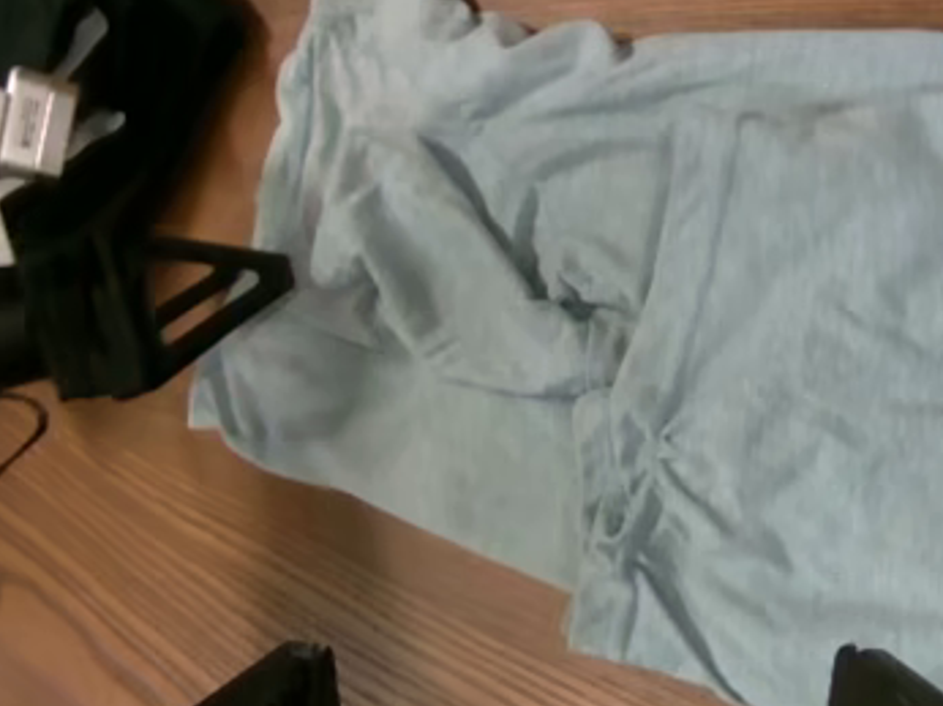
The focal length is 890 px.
Is the cloth @ (884, 339) positioned to the left or right of the gripper in this frame?
right
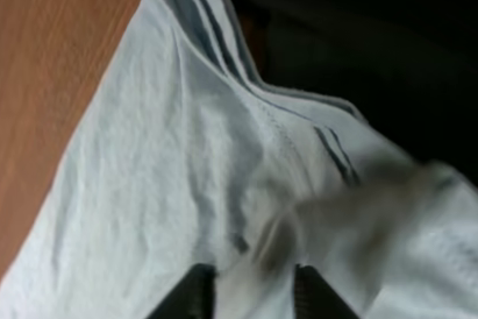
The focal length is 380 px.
Is the black garment @ (459, 29) positioned to the left or right of the gripper in this frame?
right
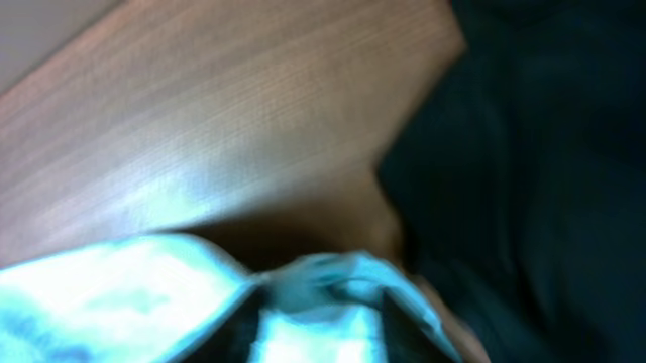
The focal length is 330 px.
Is the black garment @ (512, 170) positioned to the left or right of the gripper in this frame?
right
